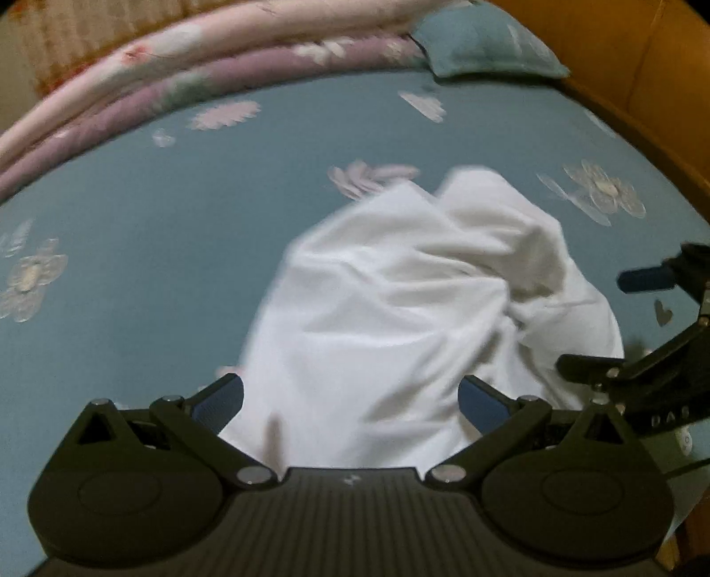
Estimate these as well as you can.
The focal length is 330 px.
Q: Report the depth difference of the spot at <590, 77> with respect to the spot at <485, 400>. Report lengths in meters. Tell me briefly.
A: About 0.447 m further away.
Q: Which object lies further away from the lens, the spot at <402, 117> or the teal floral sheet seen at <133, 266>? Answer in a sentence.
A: The spot at <402, 117> is the more distant one.
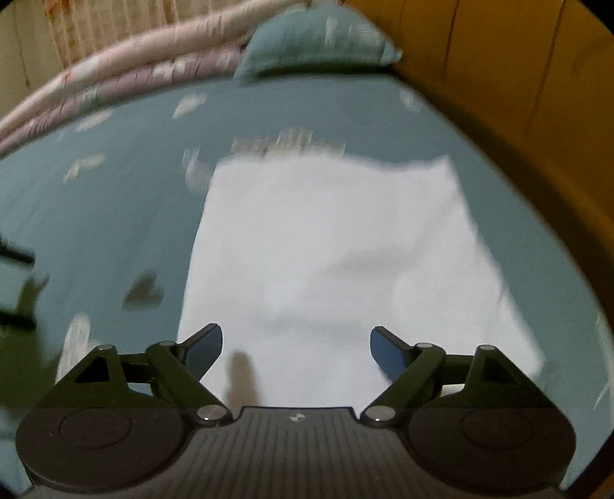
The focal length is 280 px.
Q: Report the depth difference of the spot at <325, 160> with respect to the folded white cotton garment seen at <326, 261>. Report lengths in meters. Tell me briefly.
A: About 0.097 m further away.
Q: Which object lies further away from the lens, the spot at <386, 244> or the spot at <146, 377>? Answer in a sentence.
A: The spot at <386, 244> is the more distant one.
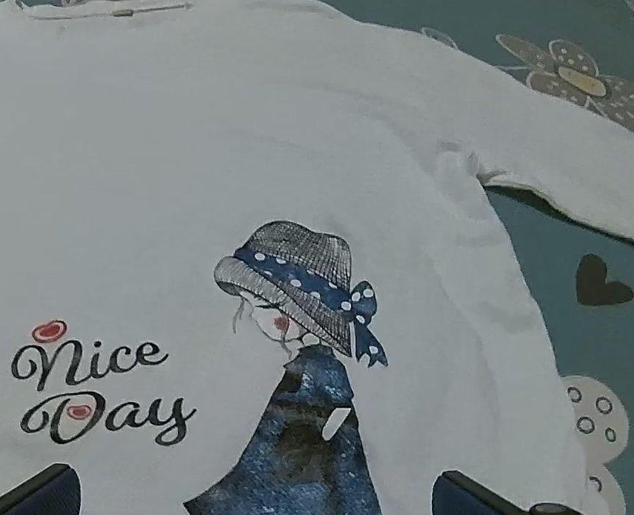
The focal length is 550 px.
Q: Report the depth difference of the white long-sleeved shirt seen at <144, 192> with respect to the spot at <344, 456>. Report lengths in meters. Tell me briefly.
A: About 0.067 m further away.
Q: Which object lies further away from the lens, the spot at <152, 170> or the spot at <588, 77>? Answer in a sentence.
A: The spot at <588, 77> is the more distant one.
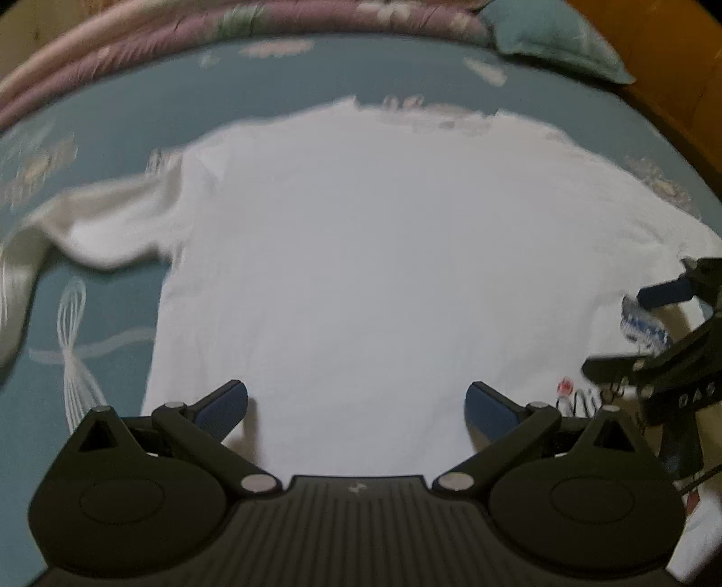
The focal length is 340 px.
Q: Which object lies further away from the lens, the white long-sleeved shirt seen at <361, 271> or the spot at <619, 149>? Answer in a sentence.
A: The spot at <619, 149> is the more distant one.
